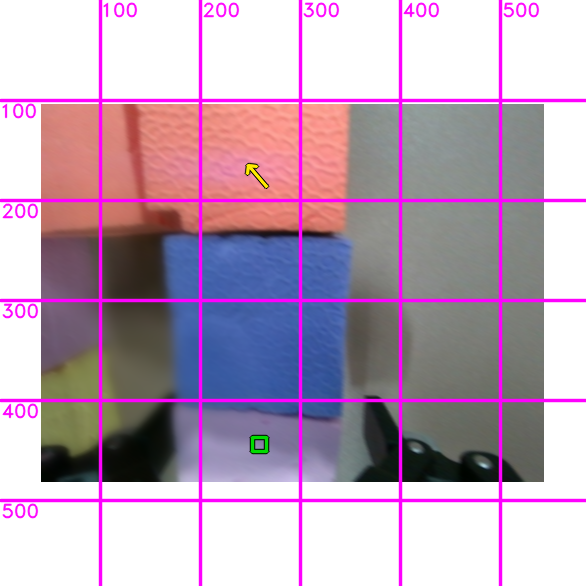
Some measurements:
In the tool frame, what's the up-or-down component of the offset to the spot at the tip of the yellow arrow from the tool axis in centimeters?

up 10.5 centimeters

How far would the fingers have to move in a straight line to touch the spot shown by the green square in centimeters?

6.2 centimeters

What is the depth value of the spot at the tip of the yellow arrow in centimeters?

8.3 centimeters

